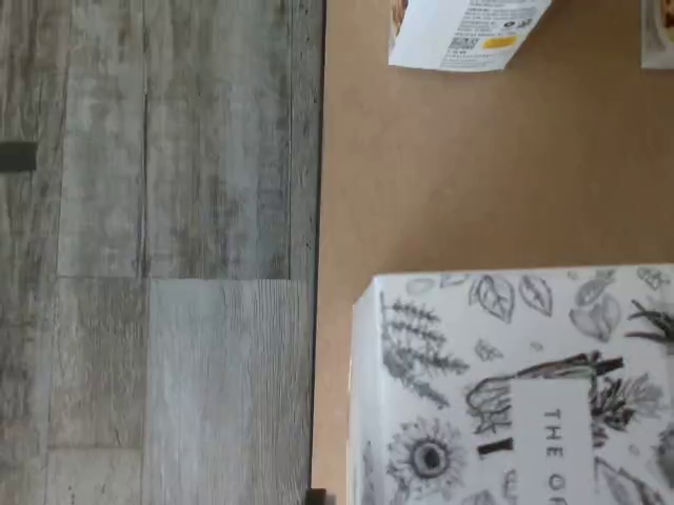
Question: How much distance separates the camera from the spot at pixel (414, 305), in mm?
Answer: Roughly 126 millimeters from the viewpoint.

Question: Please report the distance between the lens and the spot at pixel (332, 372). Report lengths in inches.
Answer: 11.9 inches, roughly.

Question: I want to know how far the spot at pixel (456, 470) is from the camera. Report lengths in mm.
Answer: Looks like 121 millimeters.

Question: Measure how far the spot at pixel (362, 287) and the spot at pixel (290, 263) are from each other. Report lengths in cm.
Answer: It's about 8.6 centimeters.

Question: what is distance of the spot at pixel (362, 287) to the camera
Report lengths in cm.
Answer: 30.7 centimeters from the camera.

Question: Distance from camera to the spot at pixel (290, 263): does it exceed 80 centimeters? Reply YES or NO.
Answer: NO

